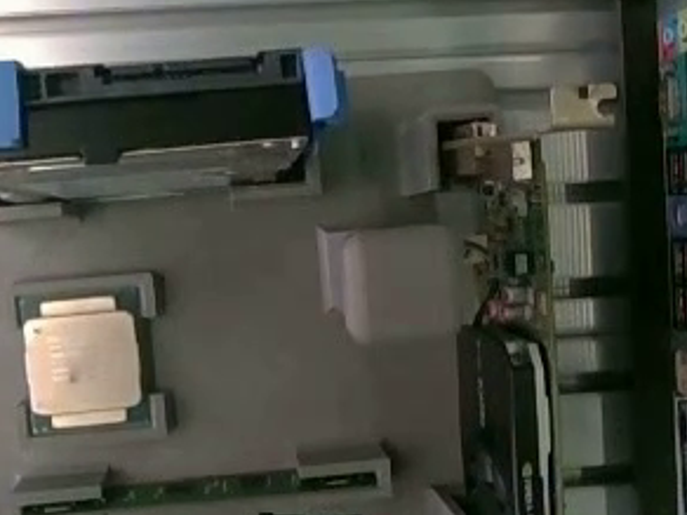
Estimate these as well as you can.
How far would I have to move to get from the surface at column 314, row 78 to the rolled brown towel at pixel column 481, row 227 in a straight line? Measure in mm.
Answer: No rolled brown towel in this image.
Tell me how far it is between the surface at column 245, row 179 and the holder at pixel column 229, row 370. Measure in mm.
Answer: About 88 mm.
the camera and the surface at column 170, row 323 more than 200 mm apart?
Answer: Yes.
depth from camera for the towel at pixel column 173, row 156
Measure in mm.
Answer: Not in view.
